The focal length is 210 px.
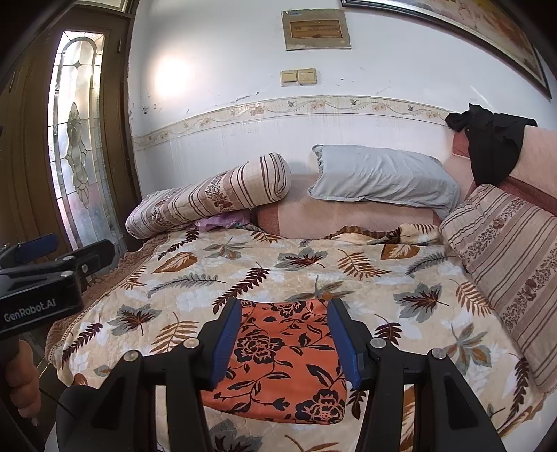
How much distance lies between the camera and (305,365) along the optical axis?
0.284 metres

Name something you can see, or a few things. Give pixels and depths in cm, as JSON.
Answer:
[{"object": "leaf quilt", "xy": [366, 278], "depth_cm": 55.2}]

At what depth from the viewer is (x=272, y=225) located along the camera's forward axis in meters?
0.835

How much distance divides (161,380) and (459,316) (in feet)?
1.881

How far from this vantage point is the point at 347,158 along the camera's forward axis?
739mm

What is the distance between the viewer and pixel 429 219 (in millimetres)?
692

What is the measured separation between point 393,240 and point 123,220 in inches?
54.60

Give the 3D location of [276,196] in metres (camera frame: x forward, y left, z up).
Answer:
(0.715, 0.019, 0.166)

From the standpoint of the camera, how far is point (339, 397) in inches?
9.17

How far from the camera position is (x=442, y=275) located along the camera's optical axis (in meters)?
0.495

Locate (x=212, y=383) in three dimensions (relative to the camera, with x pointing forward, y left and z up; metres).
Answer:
(0.066, 0.026, -0.052)

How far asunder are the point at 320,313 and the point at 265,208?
53.0 centimetres

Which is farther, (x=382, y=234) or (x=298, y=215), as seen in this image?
(x=298, y=215)

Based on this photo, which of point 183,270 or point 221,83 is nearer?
point 183,270

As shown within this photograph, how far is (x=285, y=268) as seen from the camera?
2.057 ft

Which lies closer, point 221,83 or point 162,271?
point 162,271

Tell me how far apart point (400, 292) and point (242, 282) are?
0.428 metres

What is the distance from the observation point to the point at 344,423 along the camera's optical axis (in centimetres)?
22.7
